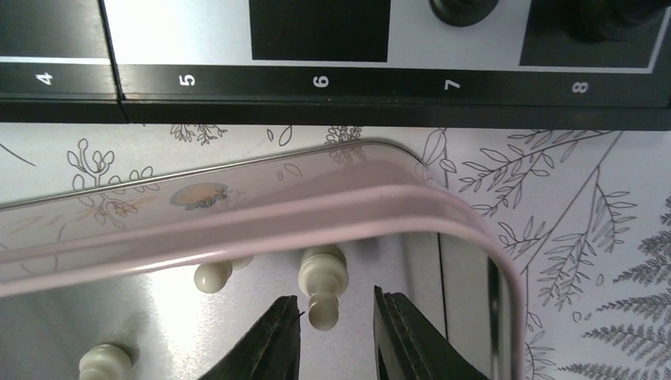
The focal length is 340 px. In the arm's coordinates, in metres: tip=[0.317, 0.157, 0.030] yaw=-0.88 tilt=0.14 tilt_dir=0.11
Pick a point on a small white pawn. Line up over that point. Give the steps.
Small white pawn: pixel (322, 273)
Where the gripper would land: (343, 313)
Gap right in the picture ~ -0.005 m
Gap up in the picture ~ 0.007 m
Picture right, in the arm's axes = (cos(yaw), sin(yaw)) = (cos(-0.88), sin(-0.88)) = (0.637, -0.771)
Picture up, in the arm's axes = (-sin(yaw), cos(yaw)) = (0.771, 0.637)
Move = gap right * picture right + gap up * picture up = -0.005 * (0.637, -0.771) + 0.007 * (0.771, 0.637) = (0.002, 0.008) m
Target = tip + move = (0.317, 0.157) + (0.002, 0.008) = (0.319, 0.165) m
Distance to move = sqrt(0.002**2 + 0.008**2) = 0.008 m
Lined up before the move (within 0.02 m)? 0.008 < 0.02, so yes
